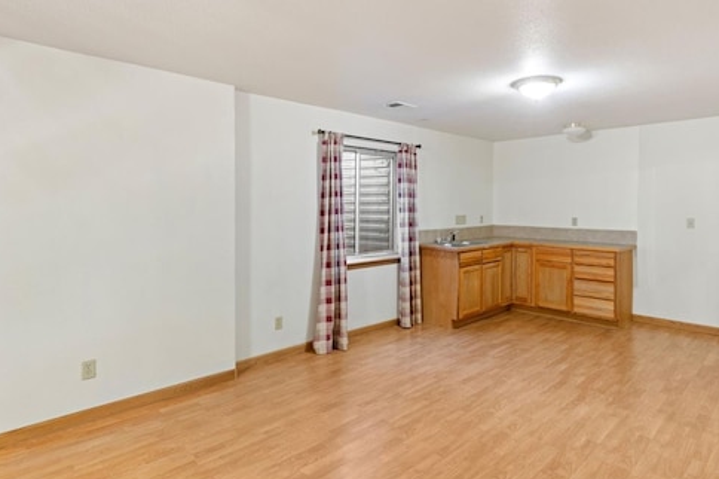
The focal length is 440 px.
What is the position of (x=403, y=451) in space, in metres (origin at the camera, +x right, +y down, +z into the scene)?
(0.25, 1.19, 2.54)

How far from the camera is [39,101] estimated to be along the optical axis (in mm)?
2684

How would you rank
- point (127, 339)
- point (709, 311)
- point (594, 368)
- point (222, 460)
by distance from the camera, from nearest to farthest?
point (222, 460), point (127, 339), point (594, 368), point (709, 311)

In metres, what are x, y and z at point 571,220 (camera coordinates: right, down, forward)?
(2.80, -0.25, 5.70)

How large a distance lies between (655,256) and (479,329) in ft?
7.29

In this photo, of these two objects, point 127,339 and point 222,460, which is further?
point 127,339

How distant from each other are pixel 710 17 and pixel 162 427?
12.5 ft

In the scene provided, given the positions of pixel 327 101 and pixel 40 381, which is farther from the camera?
pixel 327 101

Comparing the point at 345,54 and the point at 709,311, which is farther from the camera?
the point at 709,311

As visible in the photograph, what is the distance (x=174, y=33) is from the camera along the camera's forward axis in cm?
242

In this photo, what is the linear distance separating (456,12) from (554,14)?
1.55 ft

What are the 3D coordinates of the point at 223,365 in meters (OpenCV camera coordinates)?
(-1.07, 0.99, 3.58)

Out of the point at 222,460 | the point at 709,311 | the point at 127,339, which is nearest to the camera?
the point at 222,460

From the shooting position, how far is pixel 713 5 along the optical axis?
1.91 metres

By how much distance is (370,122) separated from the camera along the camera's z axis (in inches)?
184

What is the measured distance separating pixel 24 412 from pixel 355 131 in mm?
3414

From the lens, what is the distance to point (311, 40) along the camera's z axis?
2.47 metres

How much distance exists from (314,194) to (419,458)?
2549 millimetres

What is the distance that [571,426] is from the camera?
109 inches

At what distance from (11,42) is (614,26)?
11.0 ft

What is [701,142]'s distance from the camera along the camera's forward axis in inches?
180

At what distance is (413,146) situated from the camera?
5.00m

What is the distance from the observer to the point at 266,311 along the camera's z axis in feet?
13.1
